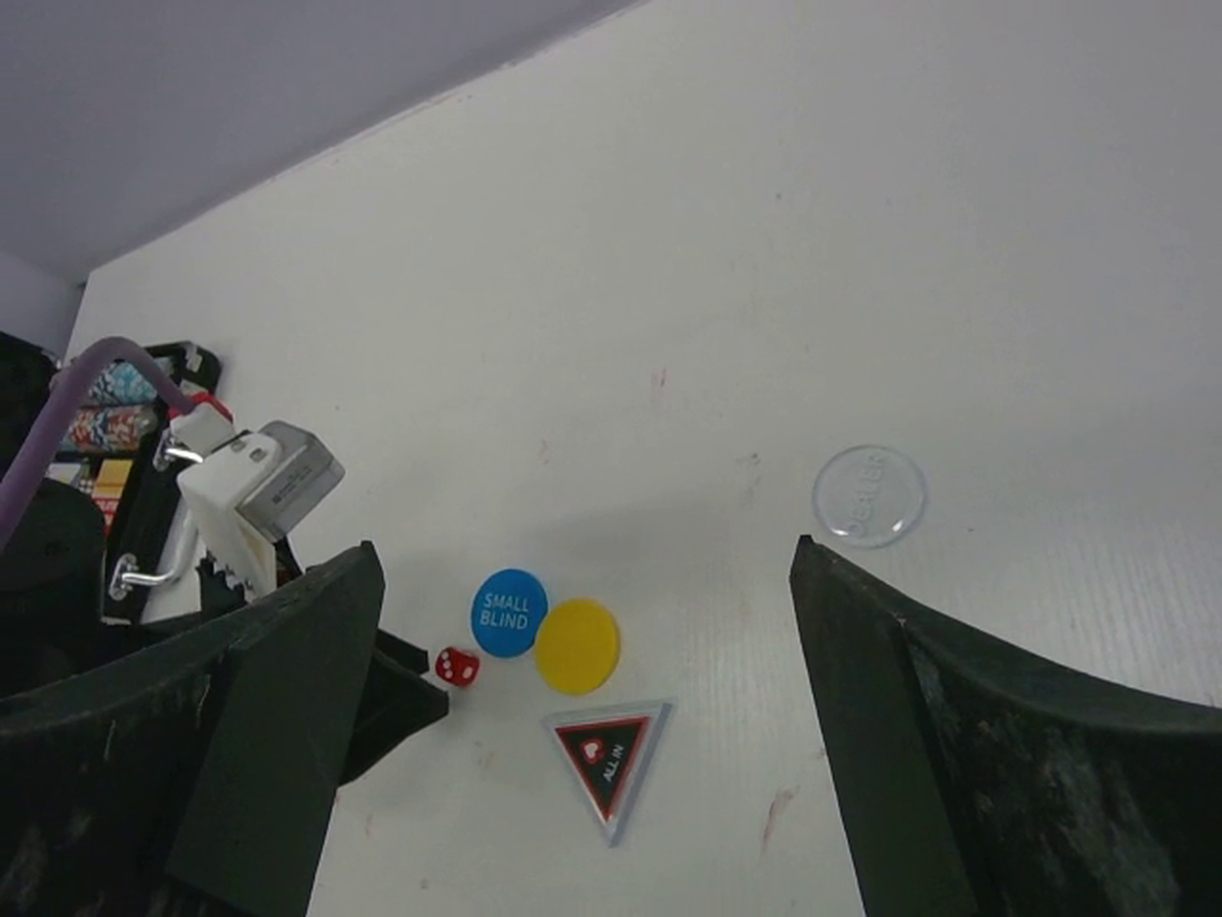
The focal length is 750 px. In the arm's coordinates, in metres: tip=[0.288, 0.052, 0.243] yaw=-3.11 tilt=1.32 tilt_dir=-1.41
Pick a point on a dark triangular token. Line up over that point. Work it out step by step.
Dark triangular token: at (608, 744)
Going straight down, the gripper lands at: (842, 688)
Gap right in the image ≈ -0.115 m
Gap up in the image ≈ -0.019 m
Image right, in the arm's axes = (cos(yaw), sin(yaw)) = (cos(-3.11), sin(-3.11)) = (-1.000, -0.032)
Image up, in the arm's axes = (-sin(yaw), cos(yaw)) = (0.032, -1.000)
Move = gap right × image right + gap up × image up = -0.115 × (-1.000, -0.032) + (-0.019) × (0.032, -1.000) = (0.114, 0.023) m
Goal = tip + move = (0.288, 0.052) + (0.114, 0.023) = (0.402, 0.075) m
Length of the move = √(0.114² + 0.023²) = 0.116 m
Lined up before the move (within 0.02 m)? 0.116 ≥ 0.02, so no
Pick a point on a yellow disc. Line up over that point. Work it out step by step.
Yellow disc: at (579, 631)
Going straight down, the gripper lands at: (842, 688)
Gap right in the image ≈ -0.133 m
Gap up in the image ≈ 0.039 m
Image right, in the arm's axes = (cos(yaw), sin(yaw)) = (cos(-3.11), sin(-3.11)) = (-1.000, -0.032)
Image up, in the arm's axes = (-sin(yaw), cos(yaw)) = (0.032, -1.000)
Move = gap right × image right + gap up × image up = -0.133 × (-1.000, -0.032) + 0.039 × (0.032, -1.000) = (0.134, -0.035) m
Goal = tip + move = (0.288, 0.052) + (0.134, -0.035) = (0.422, 0.017) m
Length of the move = √(0.134² + (-0.035)²) = 0.138 m
Lined up before the move (within 0.02 m)? 0.138 ≥ 0.02, so no
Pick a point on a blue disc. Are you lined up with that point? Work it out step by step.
Blue disc: at (510, 600)
Going straight down, the gripper lands at: (842, 688)
Gap right in the image ≈ -0.178 m
Gap up in the image ≈ 0.061 m
Image right, in the arm's axes = (cos(yaw), sin(yaw)) = (cos(-3.11), sin(-3.11)) = (-1.000, -0.032)
Image up, in the arm's axes = (-sin(yaw), cos(yaw)) = (0.032, -1.000)
Move = gap right × image right + gap up × image up = -0.178 × (-1.000, -0.032) + 0.061 × (0.032, -1.000) = (0.180, -0.055) m
Goal = tip + move = (0.288, 0.052) + (0.180, -0.055) = (0.468, -0.003) m
Length of the move = √(0.180² + (-0.055)²) = 0.188 m
Lined up (within 0.02 m)? 0.188 ≥ 0.02, so no
